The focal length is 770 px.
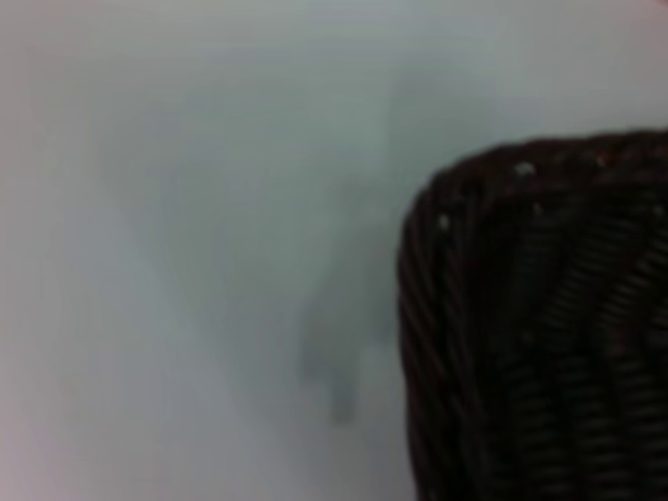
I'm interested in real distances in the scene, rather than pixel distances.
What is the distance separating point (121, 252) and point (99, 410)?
2.36 inches

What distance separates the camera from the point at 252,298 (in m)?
0.29

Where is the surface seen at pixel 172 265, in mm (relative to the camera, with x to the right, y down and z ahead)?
(-61, 6, 291)

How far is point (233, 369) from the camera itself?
0.910ft

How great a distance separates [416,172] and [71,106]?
5.71 inches

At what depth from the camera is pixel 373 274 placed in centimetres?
29.8

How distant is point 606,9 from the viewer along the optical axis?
35.6 centimetres

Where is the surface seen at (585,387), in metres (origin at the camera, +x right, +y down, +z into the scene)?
(0.090, 0.049, 0.286)

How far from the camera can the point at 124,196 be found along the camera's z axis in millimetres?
302

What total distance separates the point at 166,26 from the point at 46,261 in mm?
120

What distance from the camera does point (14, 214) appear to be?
0.30 m

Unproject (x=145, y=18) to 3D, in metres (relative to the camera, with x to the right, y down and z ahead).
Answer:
(-0.083, -0.103, 0.340)

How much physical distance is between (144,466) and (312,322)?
0.253 ft

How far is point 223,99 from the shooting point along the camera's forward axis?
324 mm

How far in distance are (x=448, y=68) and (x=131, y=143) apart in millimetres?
139

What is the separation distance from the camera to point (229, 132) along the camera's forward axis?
1.041ft

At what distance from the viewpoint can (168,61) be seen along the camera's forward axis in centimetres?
33.1

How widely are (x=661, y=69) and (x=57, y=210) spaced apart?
0.26 metres
